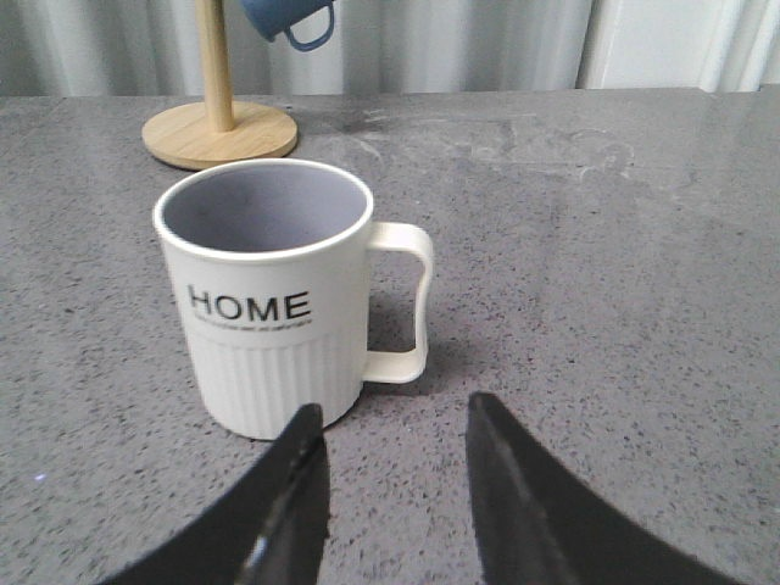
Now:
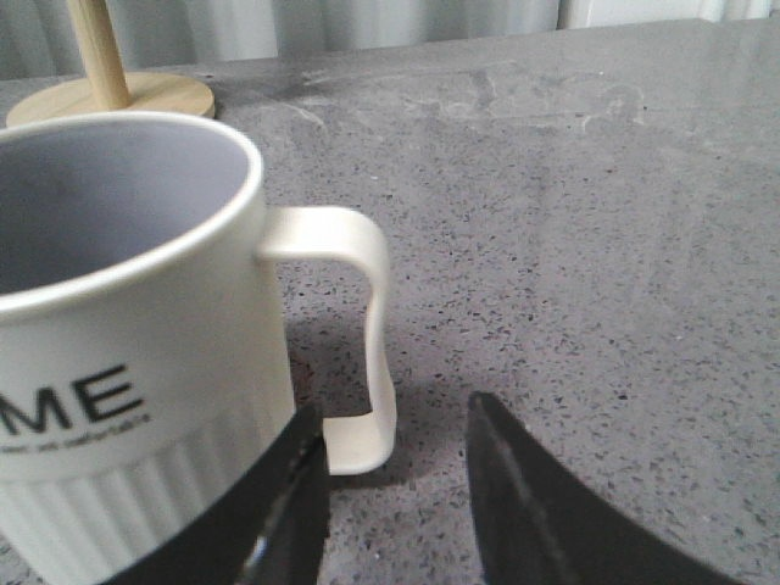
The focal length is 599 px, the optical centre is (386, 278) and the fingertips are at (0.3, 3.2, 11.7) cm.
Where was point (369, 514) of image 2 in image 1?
[405, 409]
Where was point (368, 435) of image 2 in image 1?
[408, 363]
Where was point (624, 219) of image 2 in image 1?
[597, 249]
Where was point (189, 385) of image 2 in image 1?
[324, 312]
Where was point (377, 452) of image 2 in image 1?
[412, 372]
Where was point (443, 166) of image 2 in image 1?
[469, 197]
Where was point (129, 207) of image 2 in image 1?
[288, 213]
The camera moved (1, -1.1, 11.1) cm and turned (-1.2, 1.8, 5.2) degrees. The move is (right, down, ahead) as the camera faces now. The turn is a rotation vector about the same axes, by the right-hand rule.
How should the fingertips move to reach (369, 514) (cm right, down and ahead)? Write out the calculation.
Match in image 1: (405, 409)
Lens distortion: small
Without the rotation = (405, 409) rotated by (1.2, -1.8, -5.2) degrees = (397, 394)
Parallax in y = 394 - 514 = -120 px
Pixels from centre = 394 - 278 = 116 px
Depth = (focal length × move down - pixels from centre × move ahead) / parallax = (599 × (-1.1) - 116 × 11.1) / (-120) = (-658.9 - 1287.6) / (-120) = -1946.5 / (-120) = 16.2 cm
Right of the camera = (x - centre x) × depth / focal length = (369 - 386) × 16.2 / 599 = -0.5 cm
Down from the camera = (y - centre y) × depth / focal length = (514 - 278) × 16.2 / 599 = 6.4 cm
Offset = (right, down, depth) - fingertips = (-0.5, 6.4, 16.2) - (0.3, 3.2, 11.7) = (-0.8, 3.2, 4.5) cm
Between the fingers? no
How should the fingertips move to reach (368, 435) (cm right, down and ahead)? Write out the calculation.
Match in image 1: (408, 363)
Lens distortion: small
Without the rotation = (408, 363) rotated by (1.2, -1.8, -5.2) degrees = (396, 349)
Parallax in y = 349 - 435 = -86 px
Pixels from centre = 349 - 278 = 71 px
Depth = (focal length × move down - pixels from centre × move ahead) / parallax = (599 × (-1.1) - 71 × 11.1) / (-86) = (-658.9 - 788.1) / (-86) = -1447 / (-86) = 16.8 cm
Right of the camera = (x - centre x) × depth / focal length = (368 - 386) × 16.8 / 599 = -0.5 cm
Down from the camera = (y - centre y) × depth / focal length = (435 - 278) × 16.8 / 599 = 4.4 cm
Offset = (right, down, depth) - fingertips = (-0.5, 4.4, 16.8) - (0.3, 3.2, 11.7) = (-0.8, 1.2, 5.1) cm
Between the fingers? no
